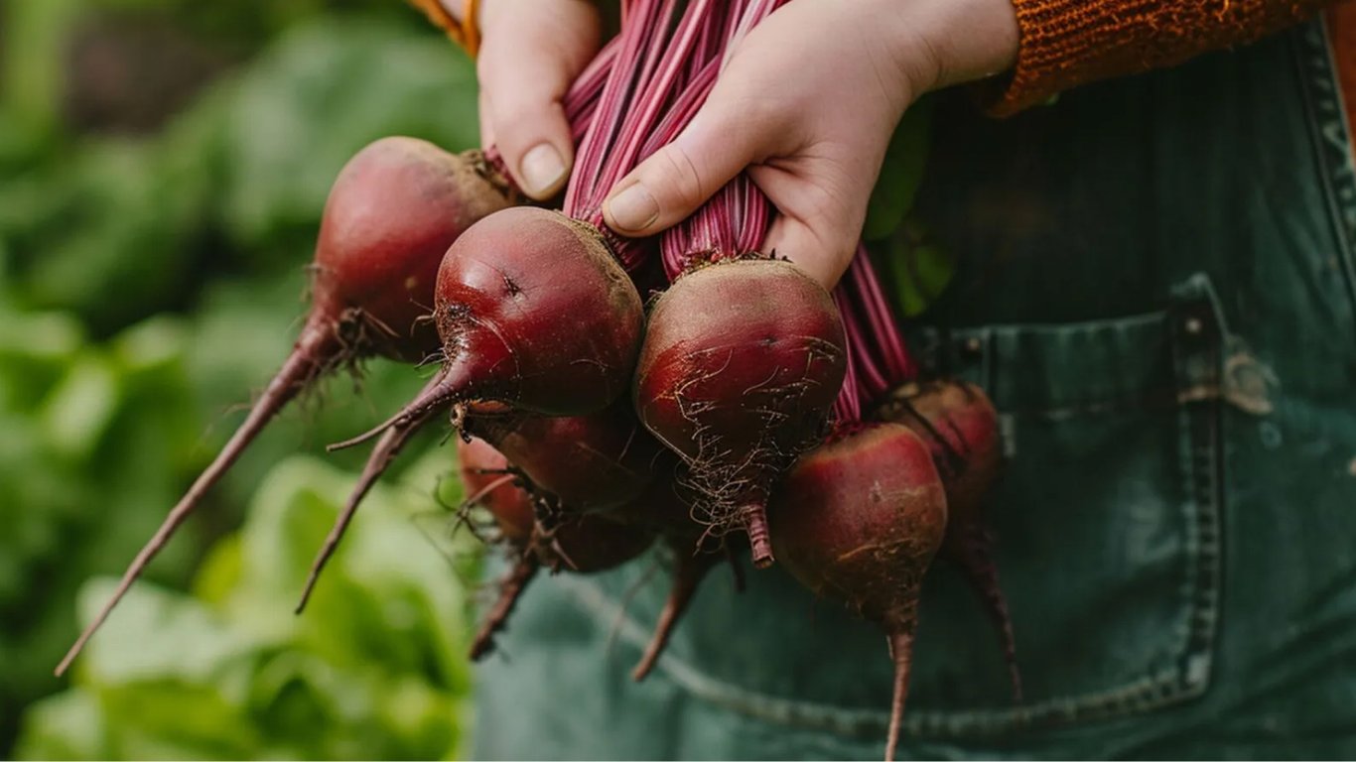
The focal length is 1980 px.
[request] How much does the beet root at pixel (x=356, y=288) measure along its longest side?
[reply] 18.8 cm
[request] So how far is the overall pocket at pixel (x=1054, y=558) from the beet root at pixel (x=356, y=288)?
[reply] 23.3 cm
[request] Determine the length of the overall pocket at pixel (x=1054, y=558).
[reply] 19.1 cm
